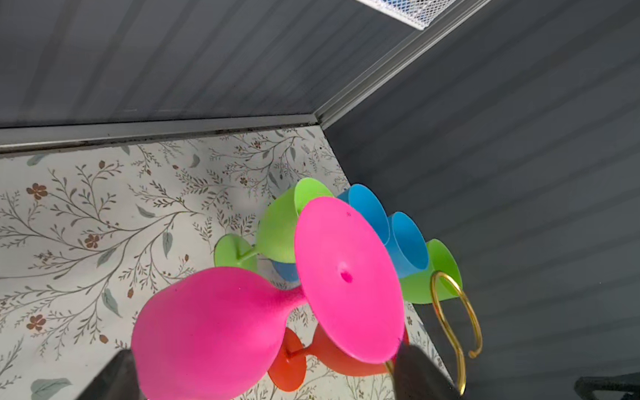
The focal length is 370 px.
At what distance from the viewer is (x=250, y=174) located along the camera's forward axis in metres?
0.624

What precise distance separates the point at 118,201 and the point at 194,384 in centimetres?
28.2

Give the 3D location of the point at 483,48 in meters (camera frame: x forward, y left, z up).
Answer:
(0.735, -0.305, 0.272)

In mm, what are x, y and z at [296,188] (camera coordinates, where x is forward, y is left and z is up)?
(426, 29, 14)

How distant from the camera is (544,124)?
2.335ft

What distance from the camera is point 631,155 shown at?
0.663m

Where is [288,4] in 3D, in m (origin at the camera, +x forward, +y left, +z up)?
(0.452, 0.041, 0.233)

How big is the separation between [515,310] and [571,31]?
47.9cm

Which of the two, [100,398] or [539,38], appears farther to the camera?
[539,38]

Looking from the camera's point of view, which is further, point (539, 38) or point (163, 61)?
point (539, 38)

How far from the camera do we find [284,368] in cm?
52.2

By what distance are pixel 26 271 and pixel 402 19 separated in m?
0.417

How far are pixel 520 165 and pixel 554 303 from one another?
0.239 metres

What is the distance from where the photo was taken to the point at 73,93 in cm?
38.9

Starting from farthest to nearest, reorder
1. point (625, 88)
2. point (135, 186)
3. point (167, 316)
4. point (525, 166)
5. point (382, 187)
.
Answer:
point (382, 187)
point (525, 166)
point (625, 88)
point (135, 186)
point (167, 316)

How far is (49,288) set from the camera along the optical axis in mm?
344

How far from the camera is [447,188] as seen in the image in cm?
82.1

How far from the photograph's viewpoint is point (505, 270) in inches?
31.32

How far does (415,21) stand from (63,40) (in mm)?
338

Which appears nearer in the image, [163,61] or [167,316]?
[167,316]

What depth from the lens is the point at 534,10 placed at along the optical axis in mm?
684

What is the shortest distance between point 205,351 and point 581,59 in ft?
2.405

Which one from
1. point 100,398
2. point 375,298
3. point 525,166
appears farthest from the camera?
point 525,166
